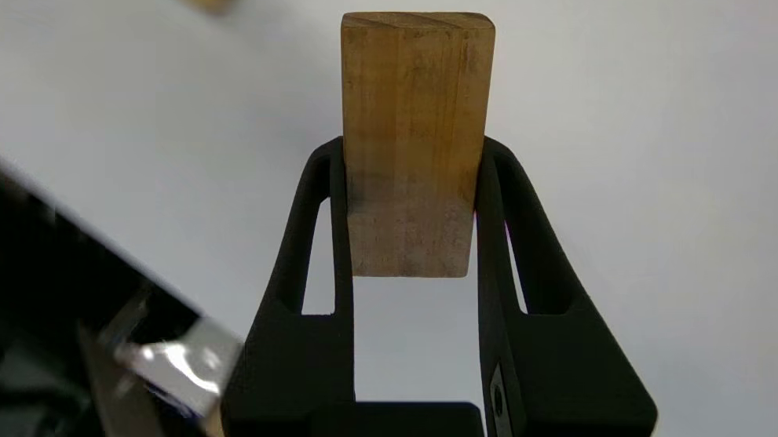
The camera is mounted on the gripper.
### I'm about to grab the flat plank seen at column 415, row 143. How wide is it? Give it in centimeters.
roughly 3.2 cm

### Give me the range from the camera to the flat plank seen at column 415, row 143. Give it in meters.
Its depth is about 0.118 m.

